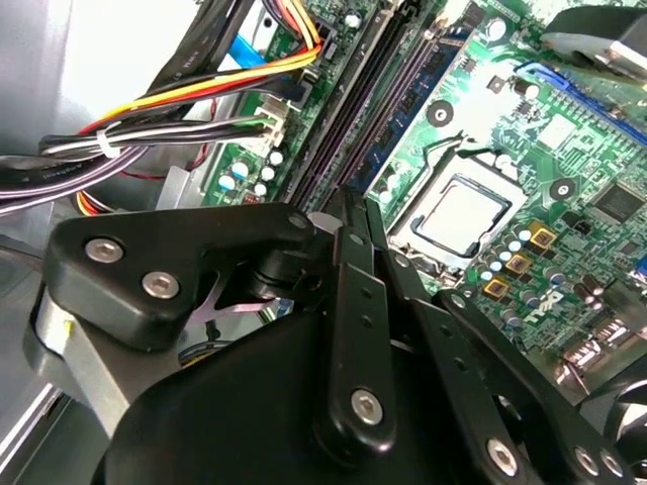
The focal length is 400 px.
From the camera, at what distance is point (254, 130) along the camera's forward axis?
6.19 inches

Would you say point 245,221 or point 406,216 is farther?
point 406,216

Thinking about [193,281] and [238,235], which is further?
[238,235]

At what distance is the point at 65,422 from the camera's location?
210 millimetres

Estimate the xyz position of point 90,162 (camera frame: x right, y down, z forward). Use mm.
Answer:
(-83, -28, 143)

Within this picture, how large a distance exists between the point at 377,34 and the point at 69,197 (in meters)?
0.143

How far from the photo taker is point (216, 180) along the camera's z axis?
7.98 inches

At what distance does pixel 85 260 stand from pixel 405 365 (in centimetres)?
6.9

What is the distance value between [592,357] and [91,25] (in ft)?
1.083

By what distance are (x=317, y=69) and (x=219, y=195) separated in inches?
3.17

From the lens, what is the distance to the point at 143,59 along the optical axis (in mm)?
189

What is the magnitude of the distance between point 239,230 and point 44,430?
17.2 cm

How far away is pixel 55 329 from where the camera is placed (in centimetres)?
7.6

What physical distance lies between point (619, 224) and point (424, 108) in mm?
123

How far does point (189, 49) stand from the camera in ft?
0.393

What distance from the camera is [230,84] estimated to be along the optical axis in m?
0.132

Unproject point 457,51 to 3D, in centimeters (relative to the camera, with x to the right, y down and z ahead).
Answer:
(5.6, -7.9, 16.6)

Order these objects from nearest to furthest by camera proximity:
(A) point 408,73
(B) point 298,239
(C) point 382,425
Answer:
(C) point 382,425
(B) point 298,239
(A) point 408,73

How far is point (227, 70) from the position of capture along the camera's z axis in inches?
5.17

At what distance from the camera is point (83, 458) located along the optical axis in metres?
0.207

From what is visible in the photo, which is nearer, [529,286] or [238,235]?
[238,235]

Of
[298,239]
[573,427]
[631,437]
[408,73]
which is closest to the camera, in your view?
[573,427]

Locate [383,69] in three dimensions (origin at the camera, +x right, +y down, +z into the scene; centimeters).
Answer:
(2.6, -7.1, 16.8)
